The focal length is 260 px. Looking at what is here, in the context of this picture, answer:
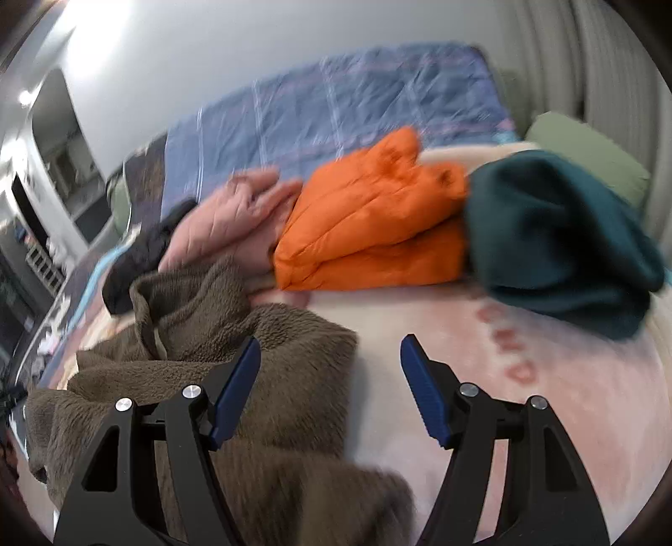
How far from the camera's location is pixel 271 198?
36.2 cm

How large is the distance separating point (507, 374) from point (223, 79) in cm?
138.9

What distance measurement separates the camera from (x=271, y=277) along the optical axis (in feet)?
1.138

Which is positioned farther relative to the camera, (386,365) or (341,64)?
(341,64)

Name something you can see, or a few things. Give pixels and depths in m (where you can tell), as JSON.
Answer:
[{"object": "orange puffer jacket", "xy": [370, 223], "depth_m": 0.253}, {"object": "dark green garment", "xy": [555, 240]}, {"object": "blanket", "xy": [525, 399]}, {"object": "green pillow", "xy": [588, 156]}]

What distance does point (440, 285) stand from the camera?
26.1 centimetres

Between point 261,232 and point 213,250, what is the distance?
0.077 metres

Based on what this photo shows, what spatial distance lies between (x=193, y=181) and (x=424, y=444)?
121.4cm

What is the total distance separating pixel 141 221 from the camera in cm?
110.3

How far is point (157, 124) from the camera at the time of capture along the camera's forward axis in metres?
1.027

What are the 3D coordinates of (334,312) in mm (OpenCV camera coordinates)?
(2, 42, 278)

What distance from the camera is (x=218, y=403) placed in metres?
0.069

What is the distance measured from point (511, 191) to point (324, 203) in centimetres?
19.8

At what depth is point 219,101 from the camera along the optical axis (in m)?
0.904

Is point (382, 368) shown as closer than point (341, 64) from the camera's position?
Yes

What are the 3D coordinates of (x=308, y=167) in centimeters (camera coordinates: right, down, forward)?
(-8.3, -38.2, 88.8)

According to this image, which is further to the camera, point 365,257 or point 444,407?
point 365,257

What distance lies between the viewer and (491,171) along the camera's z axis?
0.564ft
